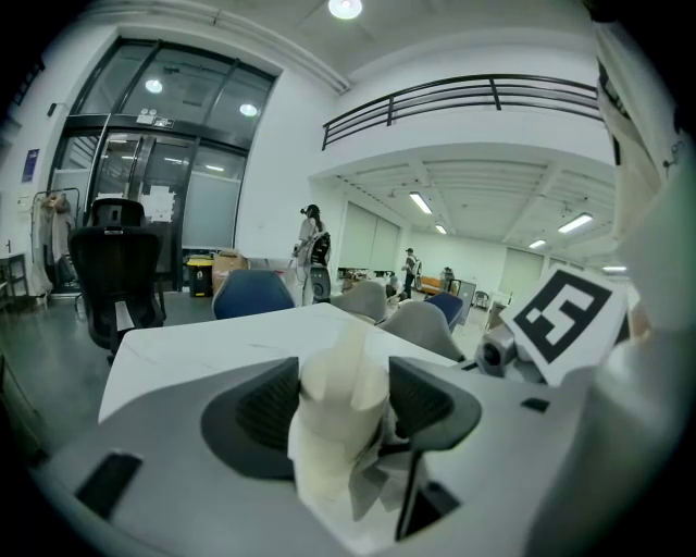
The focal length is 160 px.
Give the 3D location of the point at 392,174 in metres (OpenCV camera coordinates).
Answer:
(0.910, -2.044, 2.825)

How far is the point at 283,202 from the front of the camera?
2.766m

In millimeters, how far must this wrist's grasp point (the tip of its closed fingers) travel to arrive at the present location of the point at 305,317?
469

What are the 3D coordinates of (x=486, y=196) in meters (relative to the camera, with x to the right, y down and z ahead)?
(2.839, -1.665, 2.483)

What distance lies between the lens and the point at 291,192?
2827 mm

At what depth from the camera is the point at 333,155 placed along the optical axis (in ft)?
8.327

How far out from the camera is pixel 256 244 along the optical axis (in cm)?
260.1

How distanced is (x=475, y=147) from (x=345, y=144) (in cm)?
202.4

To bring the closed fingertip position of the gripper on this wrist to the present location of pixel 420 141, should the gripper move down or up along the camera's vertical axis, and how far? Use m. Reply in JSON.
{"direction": "up", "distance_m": 1.712}

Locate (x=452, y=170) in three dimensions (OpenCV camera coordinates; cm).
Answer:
(175.8, -178.3, 210.8)

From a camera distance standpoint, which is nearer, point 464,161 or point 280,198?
point 464,161

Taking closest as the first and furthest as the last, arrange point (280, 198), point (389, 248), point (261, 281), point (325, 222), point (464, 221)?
point (261, 281) < point (280, 198) < point (325, 222) < point (464, 221) < point (389, 248)

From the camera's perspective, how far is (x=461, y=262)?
4636 millimetres

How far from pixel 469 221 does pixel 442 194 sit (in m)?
1.921

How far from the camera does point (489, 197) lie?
246.0 cm

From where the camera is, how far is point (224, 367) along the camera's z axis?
25.7cm

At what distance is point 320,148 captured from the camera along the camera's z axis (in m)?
2.930

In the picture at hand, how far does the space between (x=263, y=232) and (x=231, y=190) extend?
3.062 ft

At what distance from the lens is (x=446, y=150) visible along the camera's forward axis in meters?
1.456

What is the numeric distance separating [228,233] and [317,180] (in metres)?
2.038

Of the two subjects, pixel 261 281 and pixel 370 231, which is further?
pixel 370 231

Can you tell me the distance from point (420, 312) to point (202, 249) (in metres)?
3.133

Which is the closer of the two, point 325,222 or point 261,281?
point 261,281

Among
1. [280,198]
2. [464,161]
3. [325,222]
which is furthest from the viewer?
[325,222]

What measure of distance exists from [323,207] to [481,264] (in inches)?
193.25

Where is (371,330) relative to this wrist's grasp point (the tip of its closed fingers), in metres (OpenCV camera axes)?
(0.077, 0.116, 0.414)

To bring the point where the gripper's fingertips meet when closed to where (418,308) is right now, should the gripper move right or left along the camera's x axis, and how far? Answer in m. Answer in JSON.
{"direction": "right", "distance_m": 0.421}
